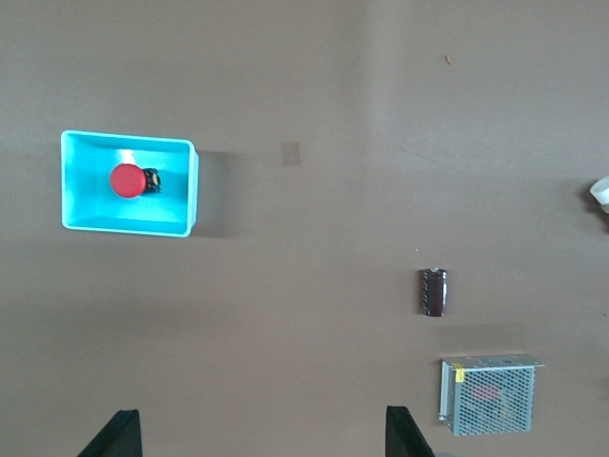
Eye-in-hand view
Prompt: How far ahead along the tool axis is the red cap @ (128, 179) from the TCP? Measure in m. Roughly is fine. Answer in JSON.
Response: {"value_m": 0.31}

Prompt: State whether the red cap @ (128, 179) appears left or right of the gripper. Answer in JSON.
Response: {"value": "left"}

